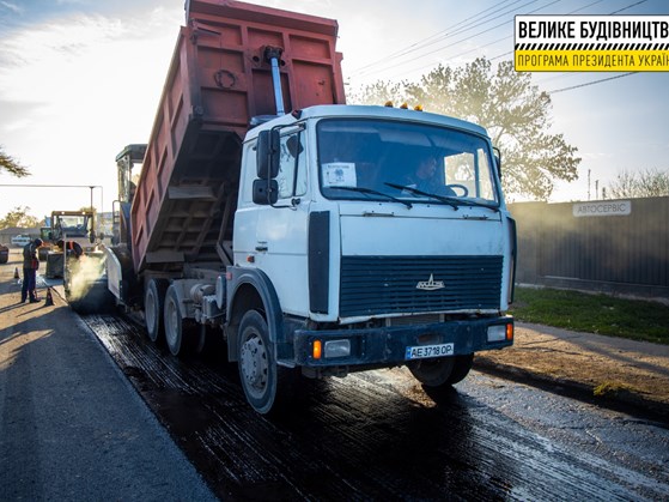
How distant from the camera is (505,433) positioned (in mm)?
4633

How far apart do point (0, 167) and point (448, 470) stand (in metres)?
32.2

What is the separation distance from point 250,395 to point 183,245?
12.3 ft

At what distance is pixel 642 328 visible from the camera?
8.99m

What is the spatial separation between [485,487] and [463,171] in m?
2.74

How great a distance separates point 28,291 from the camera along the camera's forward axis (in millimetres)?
13917

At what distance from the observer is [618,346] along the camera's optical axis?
7724 mm

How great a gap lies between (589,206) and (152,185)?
1064cm

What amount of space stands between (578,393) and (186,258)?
5.70m

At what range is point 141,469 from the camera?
3877mm

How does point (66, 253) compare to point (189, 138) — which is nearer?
point (189, 138)

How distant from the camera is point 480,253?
4.74m

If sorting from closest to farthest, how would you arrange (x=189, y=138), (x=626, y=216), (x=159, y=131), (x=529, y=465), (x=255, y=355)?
(x=529, y=465), (x=255, y=355), (x=189, y=138), (x=159, y=131), (x=626, y=216)

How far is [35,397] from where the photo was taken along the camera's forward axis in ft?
18.2

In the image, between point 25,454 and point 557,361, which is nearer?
point 25,454

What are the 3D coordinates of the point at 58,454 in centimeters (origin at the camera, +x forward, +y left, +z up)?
(410, 217, -160)

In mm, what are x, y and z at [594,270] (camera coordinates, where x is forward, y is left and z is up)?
(13170, -6327, -466)

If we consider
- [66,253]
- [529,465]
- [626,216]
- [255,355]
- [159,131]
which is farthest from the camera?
[66,253]

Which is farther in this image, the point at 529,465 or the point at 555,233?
the point at 555,233

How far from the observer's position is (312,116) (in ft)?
14.5

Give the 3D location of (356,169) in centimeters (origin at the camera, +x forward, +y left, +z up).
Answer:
(443, -18, 68)

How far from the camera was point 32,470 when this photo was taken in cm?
383

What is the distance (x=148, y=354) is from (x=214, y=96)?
3.99m
